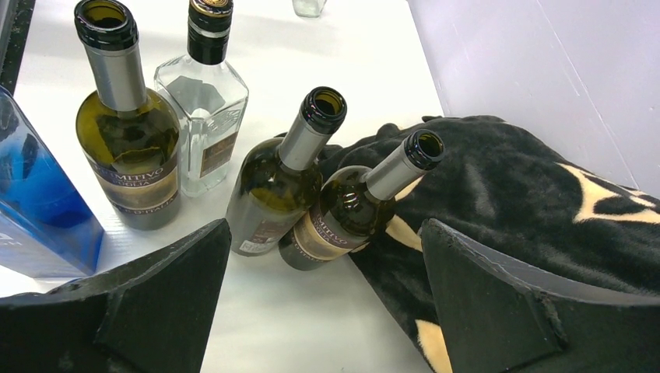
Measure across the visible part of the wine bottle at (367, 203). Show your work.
True size ≈ 6.7 cm
Edge pixels: (332, 175), (388, 220)
Apparent size = √((388 - 332)² + (220 - 175)²) = 72 px
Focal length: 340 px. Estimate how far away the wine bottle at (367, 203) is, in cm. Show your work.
Depth = focal length · true size / apparent size = 340 · 6.7 / 72 = 31.6 cm
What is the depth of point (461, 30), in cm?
68.4
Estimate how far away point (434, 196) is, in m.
0.34
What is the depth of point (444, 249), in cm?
12.0
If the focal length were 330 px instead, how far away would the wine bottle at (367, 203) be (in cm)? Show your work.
Depth = focal length · true size / apparent size = 330 · 6.7 / 72 = 30.7 cm
